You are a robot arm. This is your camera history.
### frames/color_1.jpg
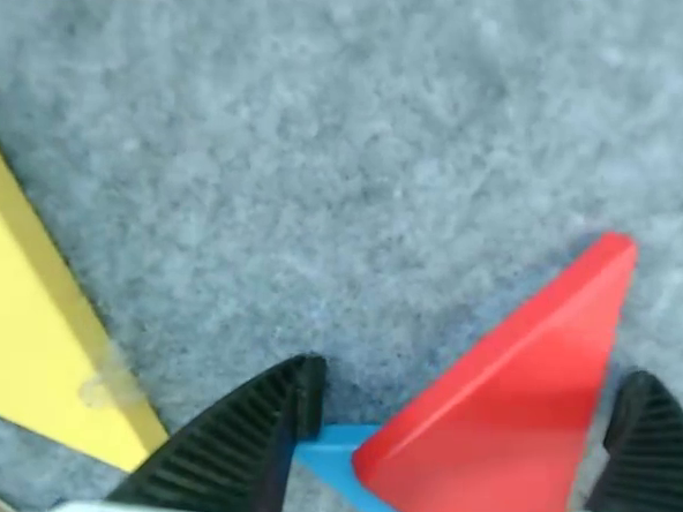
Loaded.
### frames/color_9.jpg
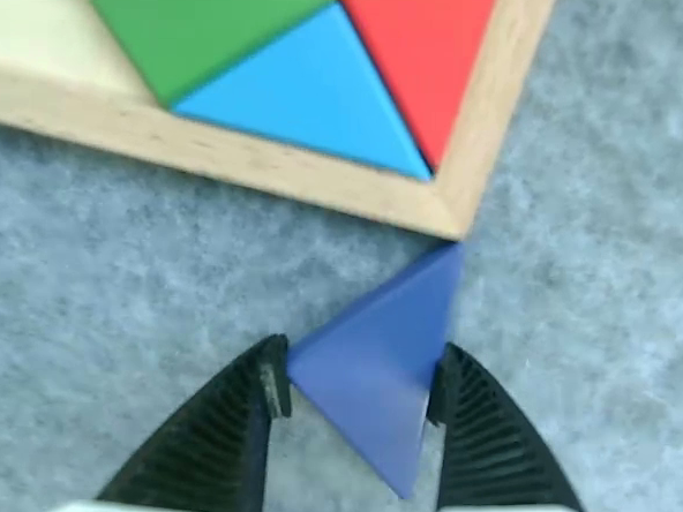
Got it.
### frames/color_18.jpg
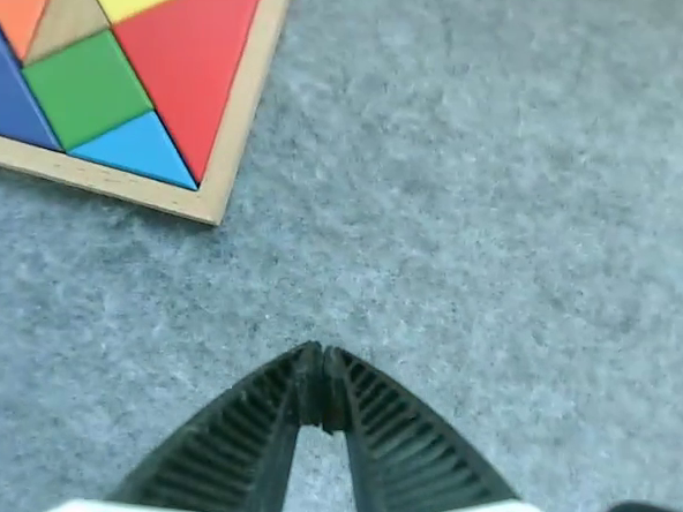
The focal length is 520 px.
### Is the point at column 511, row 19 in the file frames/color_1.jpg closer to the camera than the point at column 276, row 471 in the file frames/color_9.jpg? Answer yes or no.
Yes

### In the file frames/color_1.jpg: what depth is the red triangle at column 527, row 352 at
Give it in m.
Approximately 0.096 m

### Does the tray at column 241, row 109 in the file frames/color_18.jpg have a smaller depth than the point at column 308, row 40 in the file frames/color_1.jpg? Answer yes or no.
No

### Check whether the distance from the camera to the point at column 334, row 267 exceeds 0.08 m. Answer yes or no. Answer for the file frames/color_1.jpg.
Yes

